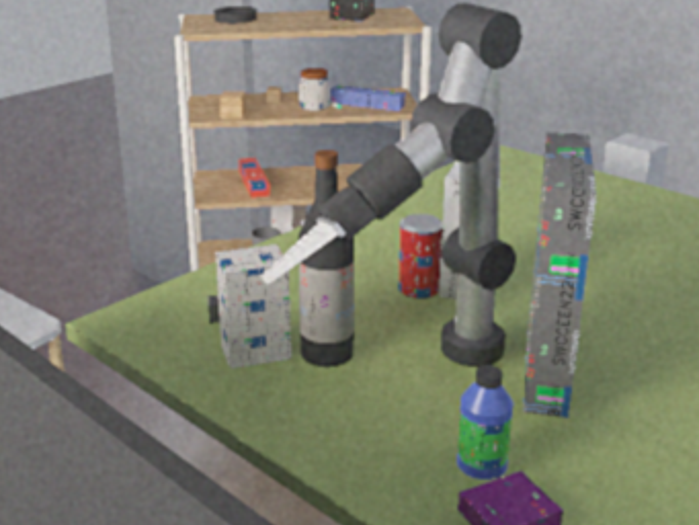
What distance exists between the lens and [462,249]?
49.35 inches

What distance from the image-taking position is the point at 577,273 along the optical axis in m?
1.11

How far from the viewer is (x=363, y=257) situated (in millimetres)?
1609

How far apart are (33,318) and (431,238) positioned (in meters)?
1.20

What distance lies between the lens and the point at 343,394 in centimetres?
124.0

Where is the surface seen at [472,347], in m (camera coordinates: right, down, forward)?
(0.167, 0.115, 1.288)

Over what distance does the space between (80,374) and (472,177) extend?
196.8cm

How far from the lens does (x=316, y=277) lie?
123.8 centimetres

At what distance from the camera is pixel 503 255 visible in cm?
124.5

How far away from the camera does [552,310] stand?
3.740 feet

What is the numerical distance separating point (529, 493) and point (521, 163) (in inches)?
43.77

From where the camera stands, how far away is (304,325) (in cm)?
128.6

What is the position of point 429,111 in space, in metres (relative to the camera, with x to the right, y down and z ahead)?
(0.094, -0.177, 1.096)

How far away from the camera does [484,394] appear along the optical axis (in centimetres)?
105.7

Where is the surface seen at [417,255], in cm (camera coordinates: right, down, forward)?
(10.3, -1.1, 143.7)

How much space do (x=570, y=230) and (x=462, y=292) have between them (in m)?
0.23

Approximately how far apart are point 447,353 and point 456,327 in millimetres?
39
